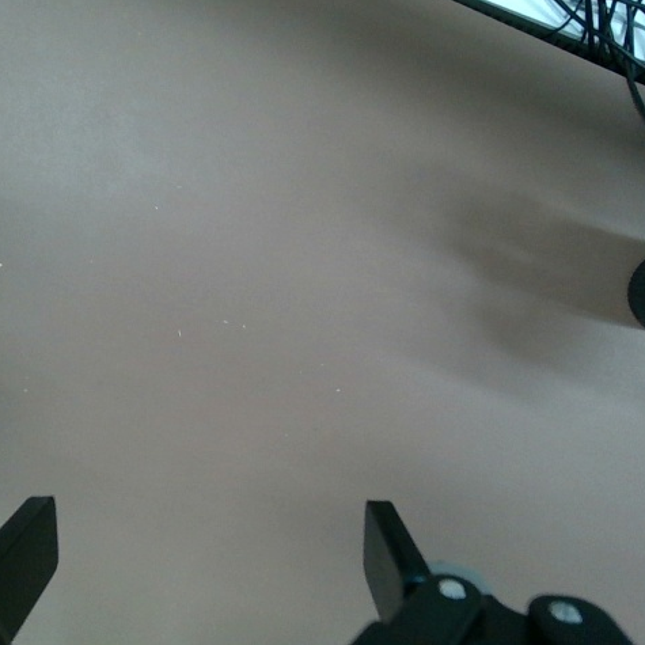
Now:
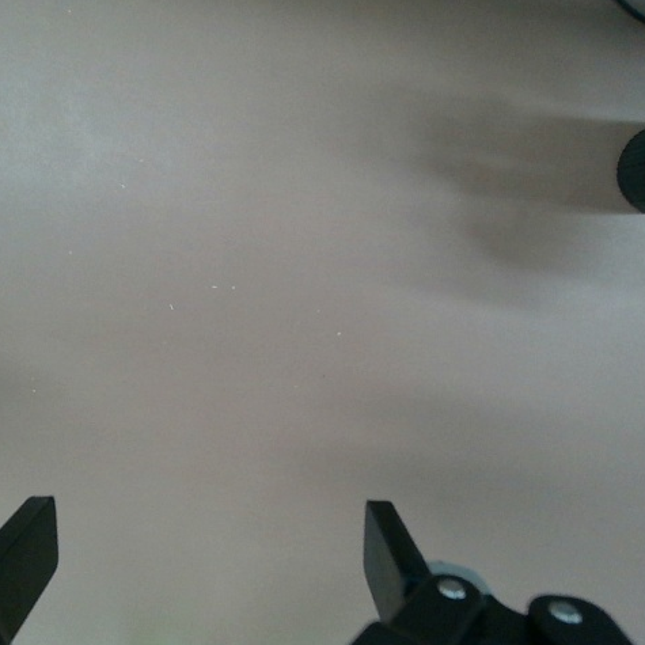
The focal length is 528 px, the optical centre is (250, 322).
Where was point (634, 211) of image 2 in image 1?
[639, 327]
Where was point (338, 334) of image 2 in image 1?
[337, 391]
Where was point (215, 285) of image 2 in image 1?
[226, 320]
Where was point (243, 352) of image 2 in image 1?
[241, 391]
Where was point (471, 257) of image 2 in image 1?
[478, 340]
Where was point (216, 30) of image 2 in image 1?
[275, 79]
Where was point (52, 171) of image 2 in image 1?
[89, 180]
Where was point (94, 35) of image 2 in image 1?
[158, 61]
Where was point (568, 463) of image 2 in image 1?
[538, 560]
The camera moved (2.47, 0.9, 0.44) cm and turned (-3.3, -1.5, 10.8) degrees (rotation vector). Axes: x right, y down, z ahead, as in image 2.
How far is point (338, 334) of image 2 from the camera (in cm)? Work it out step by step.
Same point in image 1: (337, 391)
Lens distortion: small
Without the rotation = (337, 391) rotated by (3.3, 1.5, -10.8) degrees = (359, 342)
Shift in x = 359 − 338 = 21 px
Pixels from centre = 359 − 250 = 109 px
Depth = (focal length × move right − pixels from centre × move ahead) / shift = (528 × 2.47 − 109 × 0.44) / 21 = (1304.16 − 47.96) / 21 = 1256.2 / 21 = 59.8 cm
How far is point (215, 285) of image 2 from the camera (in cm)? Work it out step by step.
Same point in image 1: (226, 320)
Lens distortion: small
Without the rotation = (226, 320) rotated by (3.3, 1.5, -10.8) degrees = (237, 293)
Shift in x = 237 − 215 = 22 px
Pixels from centre = 237 − 250 = -13 px
Depth = (focal length × move right − pixels from centre × move ahead) / shift = (528 × 2.47 − (-13) × 0.44) / 22 = (1304.16 − (-5.72)) / 22 = 1309.88 / 22 = 59.5 cm
